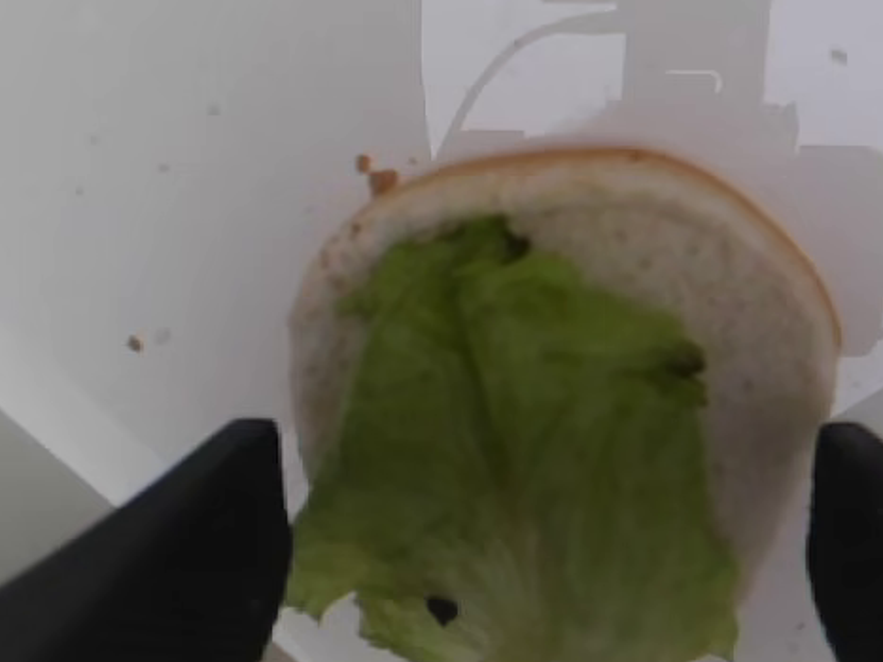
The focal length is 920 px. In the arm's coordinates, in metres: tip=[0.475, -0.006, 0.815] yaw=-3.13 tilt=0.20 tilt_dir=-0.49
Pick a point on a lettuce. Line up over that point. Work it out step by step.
Lettuce: pixel (509, 507)
Spot straight below the gripper: (561, 453)
Error right in the picture ≈ -0.008 m
Error up in the picture ≈ -0.013 m
Picture right, in the arm's axes = (cos(yaw), sin(yaw)) = (cos(-3.13), sin(-3.13)) = (-1.000, -0.012)
Picture up, in the arm's axes = (-sin(yaw), cos(yaw)) = (0.012, -1.000)
Move = error right × picture right + error up × picture up = -0.008 × (-1.000, -0.012) + (-0.013) × (0.012, -1.000) = (0.008, 0.013) m
New position = tip + move = (0.475, -0.006) + (0.008, 0.013) = (0.483, 0.007) m
Length of the move = √(0.008² + 0.013²) = 0.015 m
Lined up before moving (within 0.02 m)? 0.015 < 0.02, so yes
